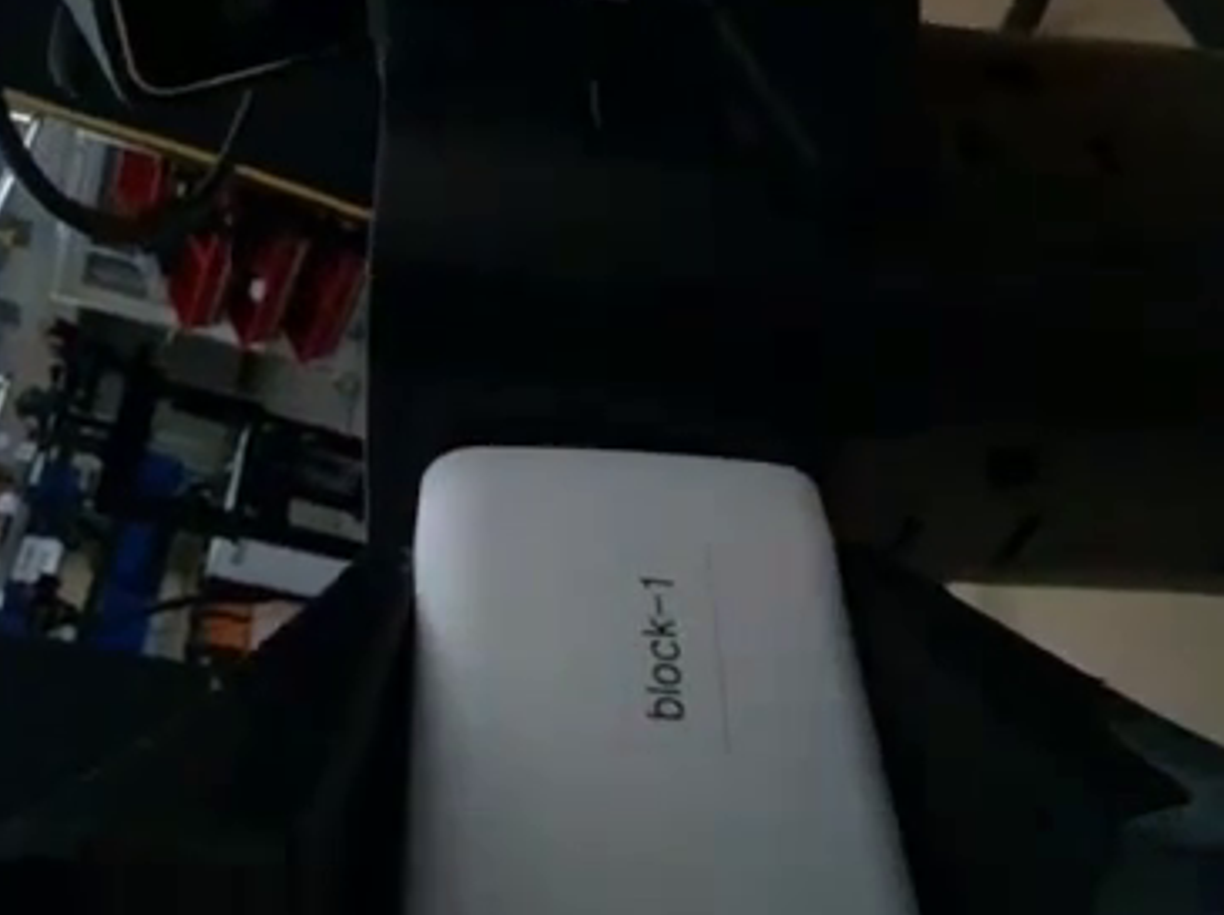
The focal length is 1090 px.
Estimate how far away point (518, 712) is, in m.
0.081
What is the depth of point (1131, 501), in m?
0.112
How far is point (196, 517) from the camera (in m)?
3.341
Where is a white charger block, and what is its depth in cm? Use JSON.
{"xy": [652, 816], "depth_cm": 7.6}
